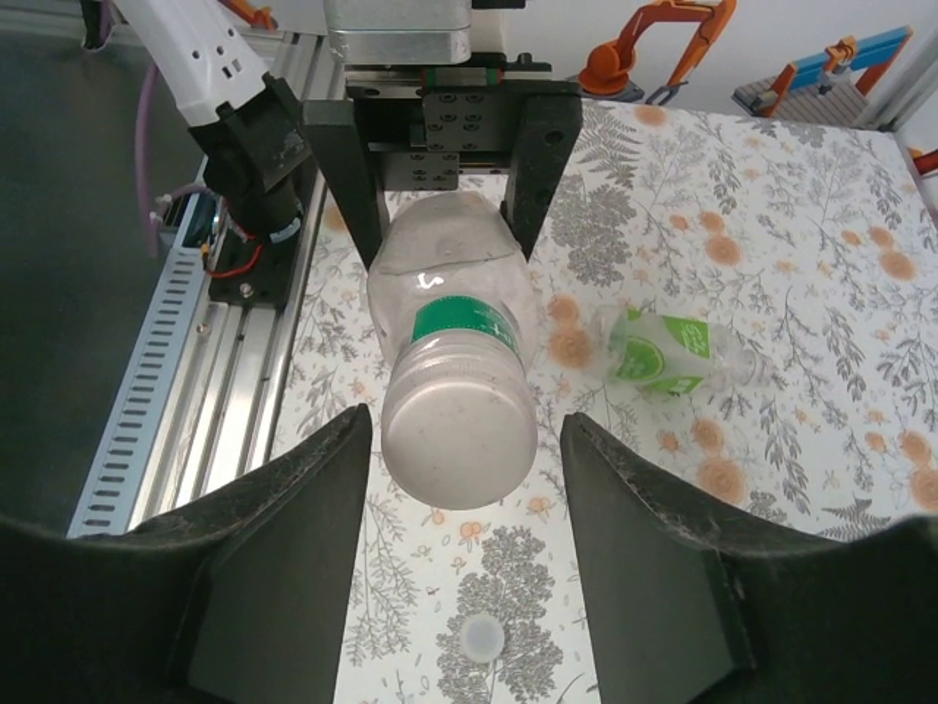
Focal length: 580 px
**Turn the image upside down: which of the bottle @ x=449, y=352 or the white cap @ x=479, y=635 would now appear higher?
[A] the bottle [B] the white cap**
B

**If a point cloud filter discards everything beyond a cutoff distance, which of the white cap @ x=479, y=635 or the bottle @ x=449, y=352 could survive while the other is cut?
[A] the bottle [B] the white cap**
A

**If you crop this photo from the top edge downward, is the bottle @ x=449, y=352 the last of the two to be cut away, compared with the white cap @ x=479, y=635?
[A] yes [B] no**
B

